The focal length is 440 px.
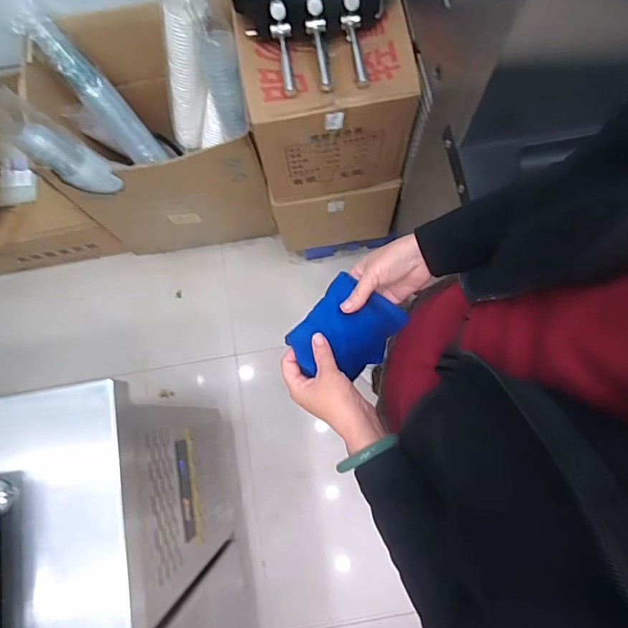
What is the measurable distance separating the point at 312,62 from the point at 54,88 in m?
0.630

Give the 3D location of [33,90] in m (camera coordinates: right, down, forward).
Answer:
(-0.629, -0.500, 1.021)

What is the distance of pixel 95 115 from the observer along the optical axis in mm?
1112

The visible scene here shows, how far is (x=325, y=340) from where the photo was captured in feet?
1.578

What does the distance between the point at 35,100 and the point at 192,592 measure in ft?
3.559

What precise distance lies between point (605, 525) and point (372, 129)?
788 mm

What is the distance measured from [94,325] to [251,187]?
2.142 ft

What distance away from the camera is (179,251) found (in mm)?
1369

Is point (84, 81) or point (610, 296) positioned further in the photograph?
point (84, 81)

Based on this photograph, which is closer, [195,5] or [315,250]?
[195,5]

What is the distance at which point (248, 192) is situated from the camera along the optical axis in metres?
1.125

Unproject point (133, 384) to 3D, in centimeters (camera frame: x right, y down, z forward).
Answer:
(-52.8, 20.8, 130.1)

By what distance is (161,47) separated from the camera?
1.102 m

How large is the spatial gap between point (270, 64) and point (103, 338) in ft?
3.033

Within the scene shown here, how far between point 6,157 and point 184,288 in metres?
0.593

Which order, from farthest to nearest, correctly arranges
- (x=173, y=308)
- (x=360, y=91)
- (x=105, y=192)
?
(x=173, y=308)
(x=105, y=192)
(x=360, y=91)

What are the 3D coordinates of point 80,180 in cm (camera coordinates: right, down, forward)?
(-51.4, -29.4, 99.7)

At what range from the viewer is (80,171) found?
0.990 meters

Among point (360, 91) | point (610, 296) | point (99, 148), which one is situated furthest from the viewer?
point (99, 148)

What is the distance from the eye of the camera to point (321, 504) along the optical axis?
4.009ft

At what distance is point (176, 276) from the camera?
1.359m

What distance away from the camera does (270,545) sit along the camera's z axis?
1.183 m
